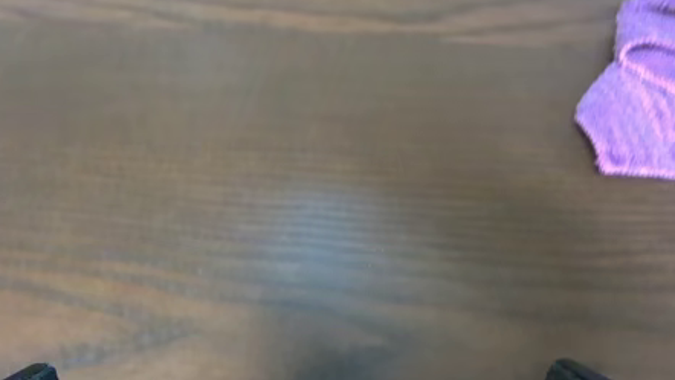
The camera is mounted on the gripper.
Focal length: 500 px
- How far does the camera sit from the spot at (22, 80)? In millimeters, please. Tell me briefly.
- I'd say 258 mm.
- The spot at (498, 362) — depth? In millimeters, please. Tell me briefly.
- Roughly 192 mm from the viewpoint.
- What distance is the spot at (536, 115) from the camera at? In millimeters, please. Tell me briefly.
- About 265 mm.
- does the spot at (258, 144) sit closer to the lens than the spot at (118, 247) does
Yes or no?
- no
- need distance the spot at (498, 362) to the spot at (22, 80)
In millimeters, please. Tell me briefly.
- Around 274 mm.
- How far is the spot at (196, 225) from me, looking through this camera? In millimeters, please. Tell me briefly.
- It's roughly 216 mm from the lens.
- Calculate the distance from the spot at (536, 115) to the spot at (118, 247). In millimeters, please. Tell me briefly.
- They're about 214 mm apart.
